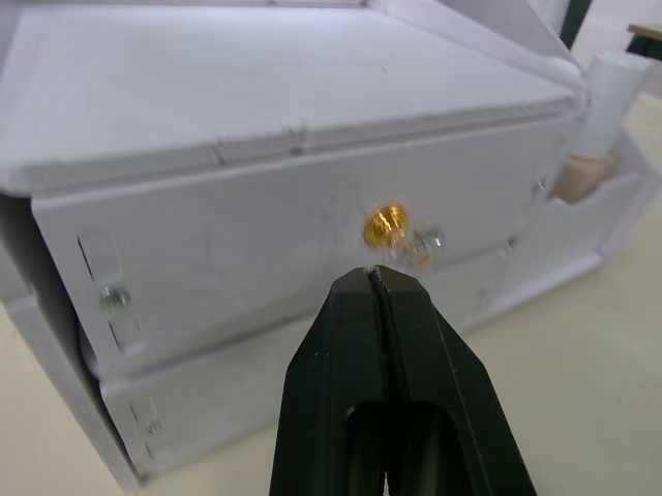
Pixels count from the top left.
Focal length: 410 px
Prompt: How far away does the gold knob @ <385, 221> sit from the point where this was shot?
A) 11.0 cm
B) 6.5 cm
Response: A)

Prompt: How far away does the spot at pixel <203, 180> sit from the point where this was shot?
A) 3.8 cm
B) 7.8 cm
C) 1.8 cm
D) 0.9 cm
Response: B)

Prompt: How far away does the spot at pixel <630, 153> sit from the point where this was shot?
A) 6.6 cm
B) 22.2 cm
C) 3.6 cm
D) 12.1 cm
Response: B)

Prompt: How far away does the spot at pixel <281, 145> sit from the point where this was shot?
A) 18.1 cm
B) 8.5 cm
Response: B)

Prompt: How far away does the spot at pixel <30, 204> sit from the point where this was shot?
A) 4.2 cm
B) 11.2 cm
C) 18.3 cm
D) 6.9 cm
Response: D)

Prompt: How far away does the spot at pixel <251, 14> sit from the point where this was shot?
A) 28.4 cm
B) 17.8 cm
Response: B)

